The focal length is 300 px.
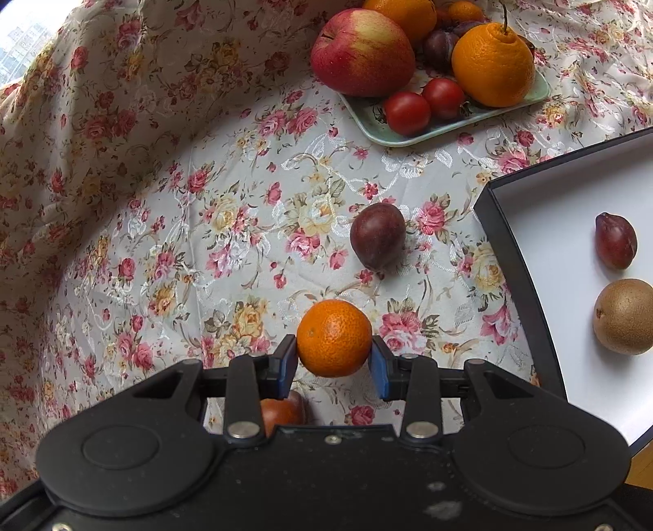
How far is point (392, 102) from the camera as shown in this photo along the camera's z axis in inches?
7.39

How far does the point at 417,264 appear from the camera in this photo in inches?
7.50

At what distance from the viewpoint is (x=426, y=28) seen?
18.9cm

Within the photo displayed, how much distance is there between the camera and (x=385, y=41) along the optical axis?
15.8 centimetres

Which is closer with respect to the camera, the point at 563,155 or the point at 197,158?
the point at 563,155

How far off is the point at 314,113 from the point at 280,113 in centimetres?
2.9

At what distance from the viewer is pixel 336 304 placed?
0.130m

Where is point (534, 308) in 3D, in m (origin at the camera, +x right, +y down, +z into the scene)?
(0.108, 0.022, 0.139)

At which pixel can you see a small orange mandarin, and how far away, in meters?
(334,343), 0.121 meters

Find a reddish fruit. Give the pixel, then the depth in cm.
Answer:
(282, 411), 16.4 cm

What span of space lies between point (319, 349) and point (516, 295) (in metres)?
0.125

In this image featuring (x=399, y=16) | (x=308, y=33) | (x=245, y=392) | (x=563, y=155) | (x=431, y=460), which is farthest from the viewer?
(x=308, y=33)

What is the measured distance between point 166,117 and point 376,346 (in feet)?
0.903

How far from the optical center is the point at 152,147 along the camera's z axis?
0.831ft

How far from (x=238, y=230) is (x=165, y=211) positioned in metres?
0.088

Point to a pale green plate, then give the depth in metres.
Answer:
[379,126], 0.212 metres

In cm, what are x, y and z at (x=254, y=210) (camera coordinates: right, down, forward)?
(-6.1, -4.4, 22.3)

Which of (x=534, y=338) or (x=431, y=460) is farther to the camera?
(x=534, y=338)

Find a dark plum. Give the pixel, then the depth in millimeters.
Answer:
[377,236], 170 millimeters

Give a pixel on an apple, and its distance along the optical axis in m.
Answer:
(361, 51), 0.161 m

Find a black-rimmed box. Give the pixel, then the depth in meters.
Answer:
(514, 261), 0.149 meters

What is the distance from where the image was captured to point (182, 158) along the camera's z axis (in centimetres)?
25.4

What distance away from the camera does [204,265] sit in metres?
0.222
